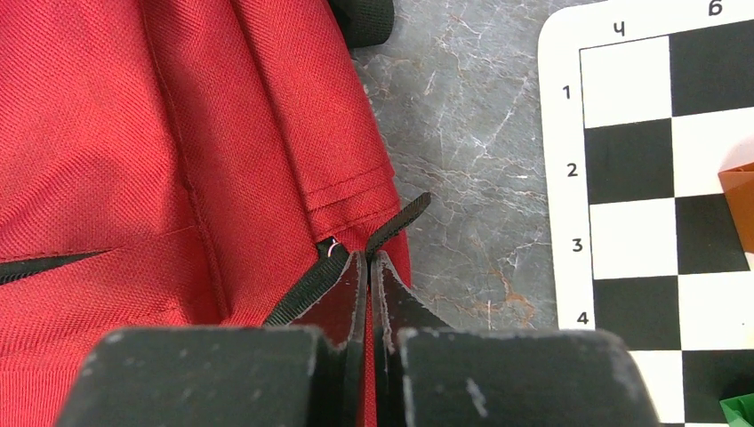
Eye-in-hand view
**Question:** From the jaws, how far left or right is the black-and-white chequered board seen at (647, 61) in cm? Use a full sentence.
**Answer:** To be in line with the black-and-white chequered board, the fingertips should slide 12.7 cm right.

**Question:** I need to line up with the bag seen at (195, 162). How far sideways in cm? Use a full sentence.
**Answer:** The left-right offset of the bag with respect to the end effector is 6.4 cm left.

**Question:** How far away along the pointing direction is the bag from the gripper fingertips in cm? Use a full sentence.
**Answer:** Depth-wise, along the approach, the bag lies in front of the fingers by 2.1 cm.

